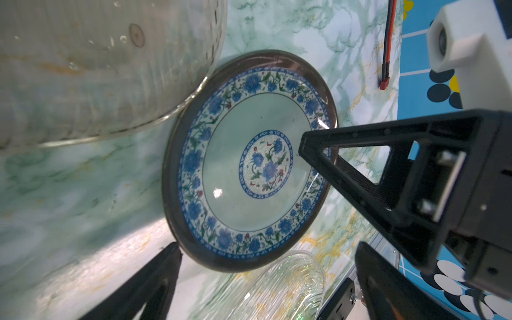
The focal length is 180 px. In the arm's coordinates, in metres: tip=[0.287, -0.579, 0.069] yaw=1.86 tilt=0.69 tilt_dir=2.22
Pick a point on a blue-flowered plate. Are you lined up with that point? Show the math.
Blue-flowered plate: at (244, 194)
Going straight down, the gripper lands at: (226, 210)
Offset right in the image ≈ 0.016 m
Offset up in the image ≈ 0.008 m
Image right, in the arm's axes = (cos(yaw), sin(yaw)) = (cos(1.86), sin(1.86)) = (-0.285, 0.958)
Image up, in the arm's axes = (-sin(yaw), cos(yaw)) = (-0.958, -0.285)
Move = offset right × image right + offset up × image up = 0.016 × (-0.285, 0.958) + 0.008 × (-0.958, -0.285) = (-0.012, 0.013) m
New position = tip + move = (0.287, -0.579) + (-0.012, 0.013) = (0.275, -0.566) m
Distance to move = √((-0.012)² + 0.013²) = 0.018 m
Lined up (within 0.02 m)? 0.018 < 0.02, so yes
